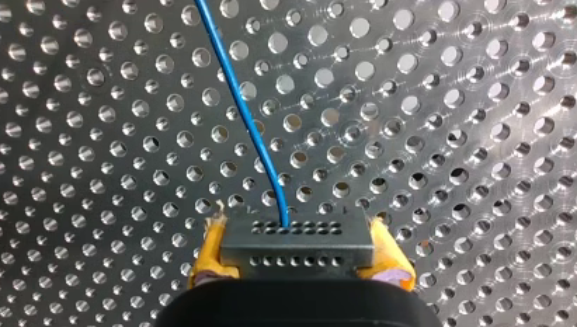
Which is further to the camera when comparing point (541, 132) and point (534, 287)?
point (534, 287)

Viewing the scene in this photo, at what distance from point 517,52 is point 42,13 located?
0.235m

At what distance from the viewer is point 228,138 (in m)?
0.229

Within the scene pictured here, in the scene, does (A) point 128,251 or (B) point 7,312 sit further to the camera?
(B) point 7,312

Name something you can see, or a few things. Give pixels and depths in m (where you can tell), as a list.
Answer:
- blue cable (244,117)
- black connector (295,251): 0.115 m

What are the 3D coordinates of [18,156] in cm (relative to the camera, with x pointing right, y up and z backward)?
(-15.8, 0.4, -25.0)

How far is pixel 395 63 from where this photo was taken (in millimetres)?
206

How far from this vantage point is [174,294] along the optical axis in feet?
0.871

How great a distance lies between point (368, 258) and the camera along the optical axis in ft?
0.375

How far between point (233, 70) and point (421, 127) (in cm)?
9.9

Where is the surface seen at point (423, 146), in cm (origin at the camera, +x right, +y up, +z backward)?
(6.9, 0.9, -21.6)

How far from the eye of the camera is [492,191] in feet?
0.716

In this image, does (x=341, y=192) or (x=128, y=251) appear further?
(x=128, y=251)

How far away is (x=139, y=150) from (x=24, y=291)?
0.454ft

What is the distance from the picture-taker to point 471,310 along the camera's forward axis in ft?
0.796

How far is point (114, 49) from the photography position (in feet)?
0.728

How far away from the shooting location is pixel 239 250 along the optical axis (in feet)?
0.378
